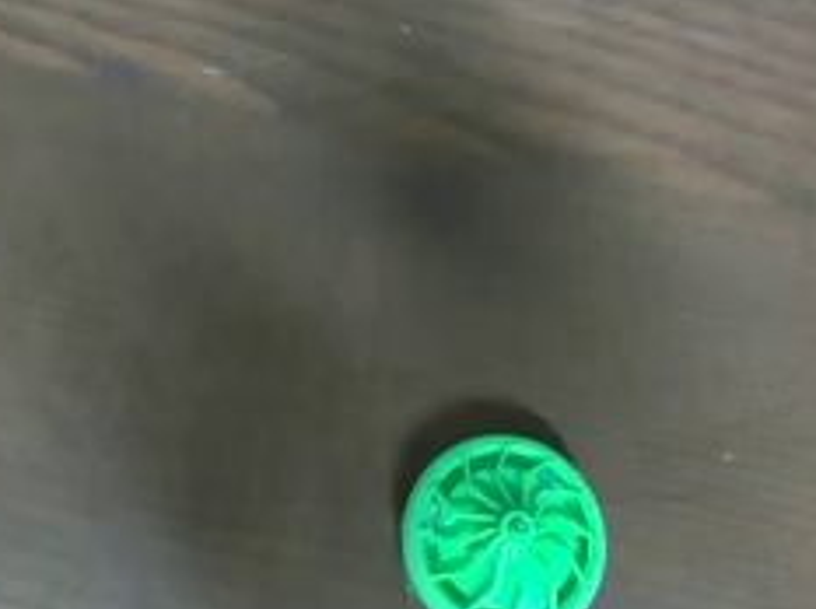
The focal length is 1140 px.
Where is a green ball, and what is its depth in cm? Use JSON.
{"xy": [502, 505], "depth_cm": 28.9}
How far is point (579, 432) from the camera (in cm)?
32.6
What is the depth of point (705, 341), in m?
0.340
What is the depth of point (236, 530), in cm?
30.7
